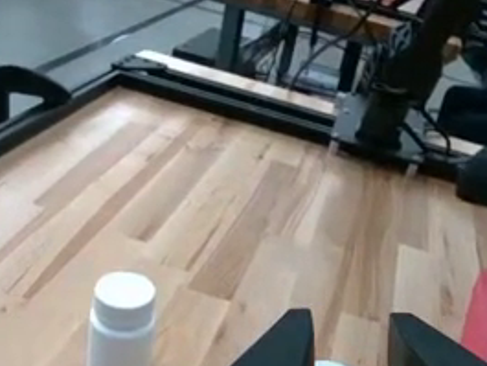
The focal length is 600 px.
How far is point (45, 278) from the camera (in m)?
0.453
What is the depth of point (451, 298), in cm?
56.0
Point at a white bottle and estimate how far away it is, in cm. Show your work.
Location: (122, 326)
Endpoints: (88, 330), (154, 335)
Span in the image = √((154 − 88)² + (335 − 330)²) = 66 px
Actual span ≈ 3.9 cm
Depth = focal length × actual span ÷ span in the image = 600 × 3.9 ÷ 66 = 35.5 cm
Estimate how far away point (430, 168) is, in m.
0.798
